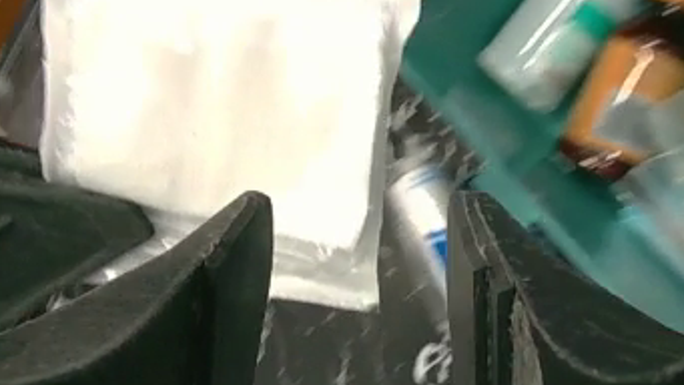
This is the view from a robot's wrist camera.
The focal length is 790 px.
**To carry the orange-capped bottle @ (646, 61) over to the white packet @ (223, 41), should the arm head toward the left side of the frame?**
yes

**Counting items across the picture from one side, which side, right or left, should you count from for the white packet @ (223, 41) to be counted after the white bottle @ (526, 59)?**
right

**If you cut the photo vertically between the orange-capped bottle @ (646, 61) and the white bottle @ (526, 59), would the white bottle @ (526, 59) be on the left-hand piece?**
yes

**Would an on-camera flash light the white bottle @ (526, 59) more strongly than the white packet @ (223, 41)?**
no

